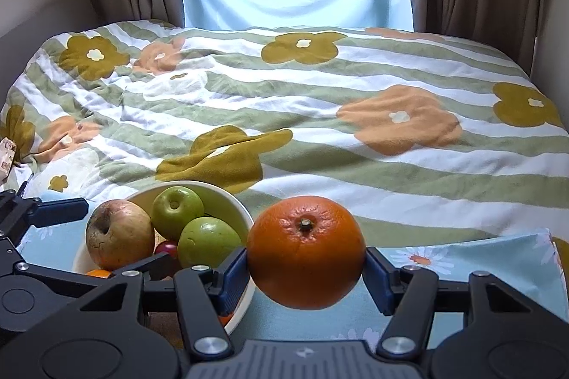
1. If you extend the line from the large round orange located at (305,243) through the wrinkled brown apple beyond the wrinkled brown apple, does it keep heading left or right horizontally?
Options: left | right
left
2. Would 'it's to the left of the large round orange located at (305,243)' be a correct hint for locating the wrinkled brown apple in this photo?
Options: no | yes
yes
